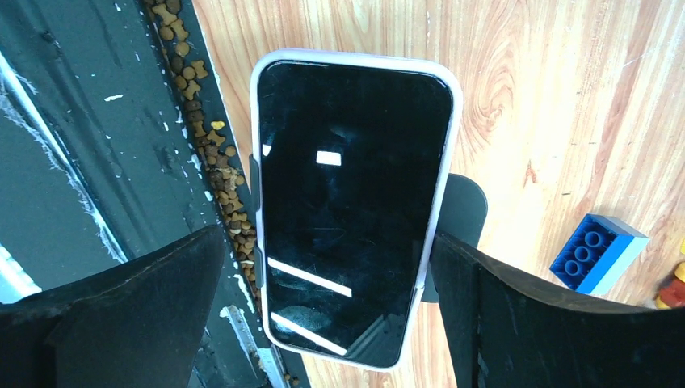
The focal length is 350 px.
Compared with the jaws, is the phone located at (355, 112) on the left or the right?
right
what depth is the phone at
Answer in cm.
approx. 11.9 centimetres
